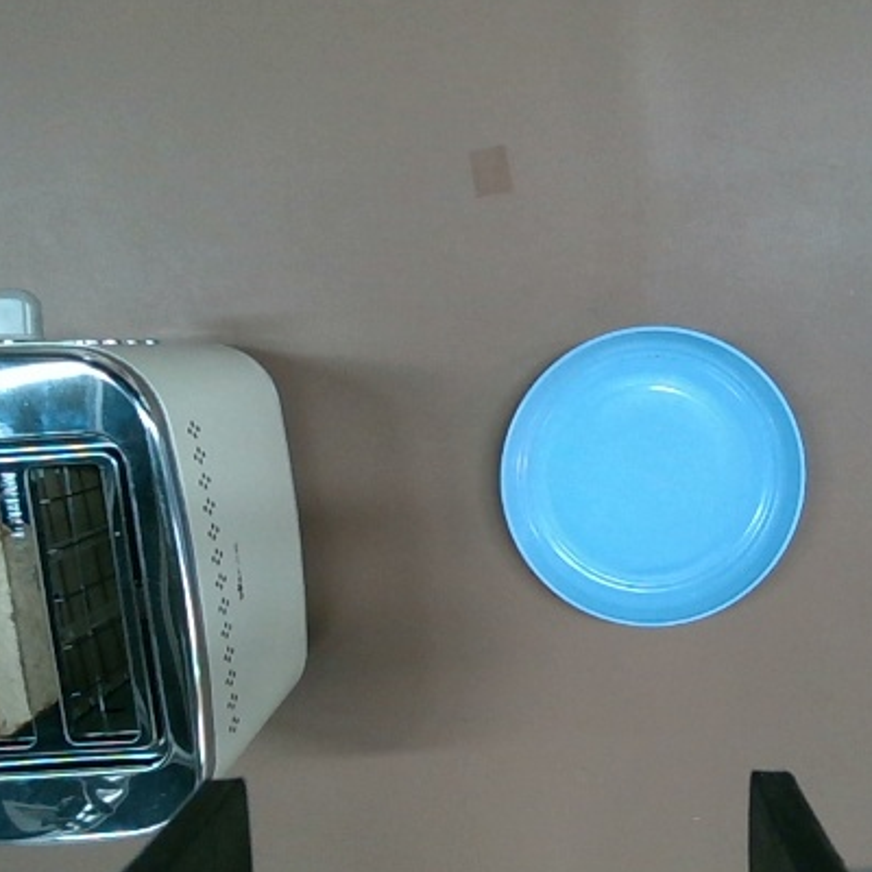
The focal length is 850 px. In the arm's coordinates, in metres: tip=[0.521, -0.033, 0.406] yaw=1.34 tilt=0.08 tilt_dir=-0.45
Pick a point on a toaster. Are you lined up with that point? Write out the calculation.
Toaster: at (131, 456)
Going straight down, the gripper lands at: (554, 461)
Offset right in the image ≈ -0.194 m
Offset up in the image ≈ 0.034 m
Image right, in the arm's axes = (cos(yaw), sin(yaw)) = (cos(1.34), sin(1.34)) = (0.229, 0.973)
Image up, in the arm's axes = (-sin(yaw), cos(yaw)) = (-0.973, 0.229)
Move = offset right * image right + offset up * image up = -0.194 * (0.229, 0.973) + 0.034 * (-0.973, 0.229) = (-0.078, -0.181) m
Goal = tip + move = (0.521, -0.033) + (-0.078, -0.181) = (0.443, -0.214) m
Distance to move = sqrt((-0.078)^2 + (-0.181)^2) = 0.197 m
Lined up (within 0.02 m)? 0.197 >= 0.02, so no
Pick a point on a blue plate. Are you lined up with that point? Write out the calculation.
Blue plate: at (655, 445)
Going straight down, the gripper lands at: (554, 461)
Offset right in the image ≈ 0.067 m
Offset up in the image ≈ 0.009 m
Image right, in the arm's axes = (cos(yaw), sin(yaw)) = (cos(1.34), sin(1.34)) = (0.229, 0.973)
Image up, in the arm's axes = (-sin(yaw), cos(yaw)) = (-0.973, 0.229)
Move = offset right * image right + offset up * image up = 0.067 * (0.229, 0.973) + 0.009 * (-0.973, 0.229) = (0.007, 0.067) m
Goal = tip + move = (0.521, -0.033) + (0.007, 0.067) = (0.528, 0.034) m
Distance to move = sqrt(0.007^2 + 0.067^2) = 0.067 m
Lined up (within 0.02 m)? 0.067 >= 0.02, so no
